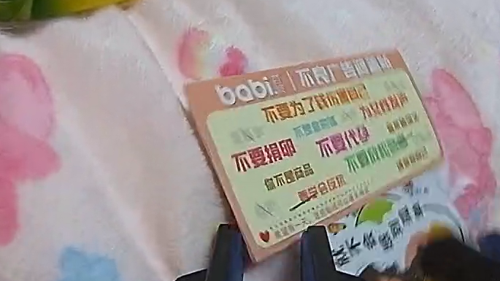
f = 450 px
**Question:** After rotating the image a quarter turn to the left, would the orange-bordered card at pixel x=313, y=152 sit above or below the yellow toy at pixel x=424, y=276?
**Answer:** Below

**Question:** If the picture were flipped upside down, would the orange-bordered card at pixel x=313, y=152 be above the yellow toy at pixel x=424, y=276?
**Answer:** No

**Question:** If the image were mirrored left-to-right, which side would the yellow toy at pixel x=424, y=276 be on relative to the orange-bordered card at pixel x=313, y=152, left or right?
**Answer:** Left

